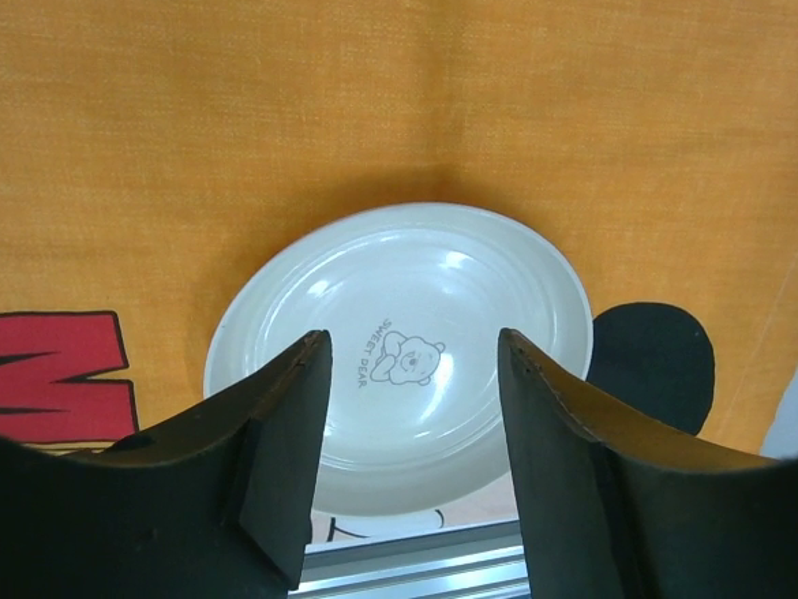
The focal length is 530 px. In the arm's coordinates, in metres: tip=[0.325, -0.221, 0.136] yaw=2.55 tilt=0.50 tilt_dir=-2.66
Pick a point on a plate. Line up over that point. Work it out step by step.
Plate: at (403, 340)
Where the gripper would land: (361, 230)
Gap right in the picture ~ 0.022 m
Gap up in the picture ~ -0.072 m
Picture right, in the arm's axes = (cos(yaw), sin(yaw)) = (cos(2.55), sin(2.55)) = (-0.830, 0.558)
Picture up, in the arm's axes = (-sin(yaw), cos(yaw)) = (-0.558, -0.830)
Move = gap right * picture right + gap up * picture up = 0.022 * (-0.830, 0.558) + (-0.072) * (-0.558, -0.830) = (0.022, 0.072) m
New position = tip + move = (0.325, -0.221) + (0.022, 0.072) = (0.347, -0.149) m
Length of the move = sqrt(0.022**2 + 0.072**2) = 0.075 m
Lined up before the move (within 0.02 m)? 0.075 >= 0.02, so no
